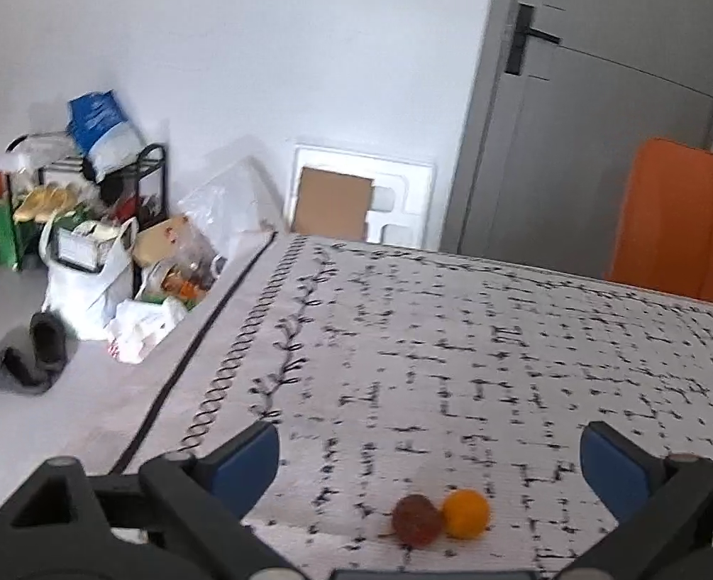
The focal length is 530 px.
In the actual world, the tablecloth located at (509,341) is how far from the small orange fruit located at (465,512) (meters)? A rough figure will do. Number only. 0.20
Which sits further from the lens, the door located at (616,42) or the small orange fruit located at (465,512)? door
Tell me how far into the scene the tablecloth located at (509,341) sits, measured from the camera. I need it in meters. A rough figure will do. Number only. 0.41
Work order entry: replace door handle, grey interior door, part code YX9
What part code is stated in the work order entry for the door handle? Part code YX9.
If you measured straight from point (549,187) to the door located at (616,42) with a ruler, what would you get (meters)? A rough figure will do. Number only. 0.56
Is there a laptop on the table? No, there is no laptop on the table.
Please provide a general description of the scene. The photo shows a table covered with a pale cloth bearing a black pattern, on which a dark red round object and a yellow-orange round object rest side by side between the gripper's jaws. Behind the table are a white wall, a grey door and an orange chair back. To the left, bags and assorted items are gathered around a dark rack, with a pair of dark shoes on the floor.
